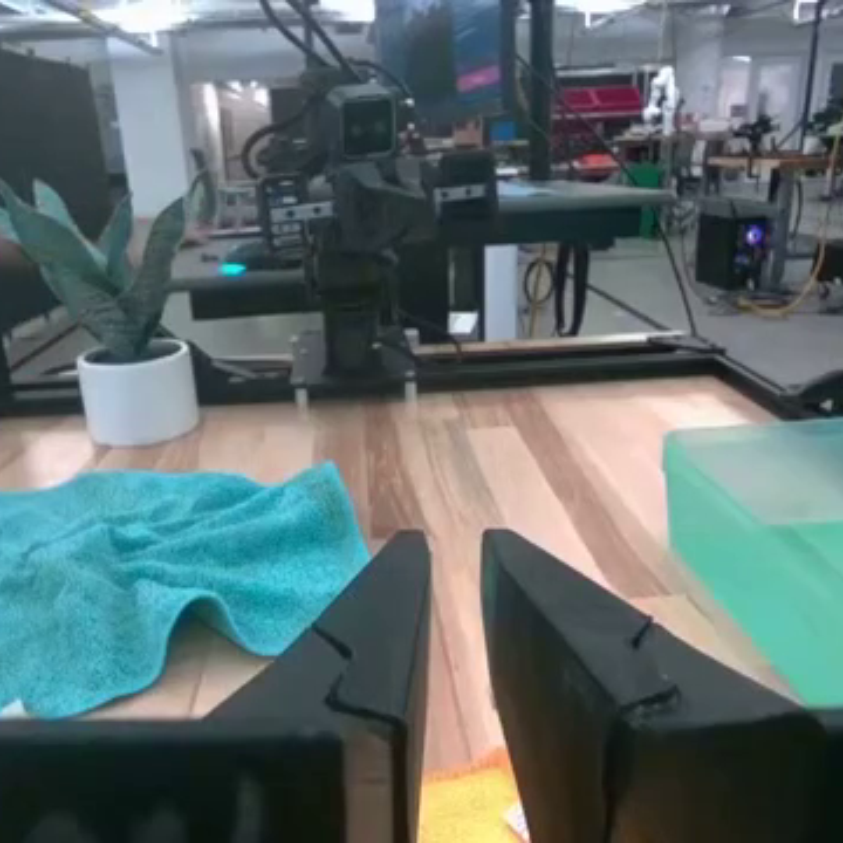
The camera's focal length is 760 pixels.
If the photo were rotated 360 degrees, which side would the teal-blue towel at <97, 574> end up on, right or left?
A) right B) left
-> B)
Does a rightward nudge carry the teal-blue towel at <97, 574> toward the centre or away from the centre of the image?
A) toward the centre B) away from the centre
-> A)
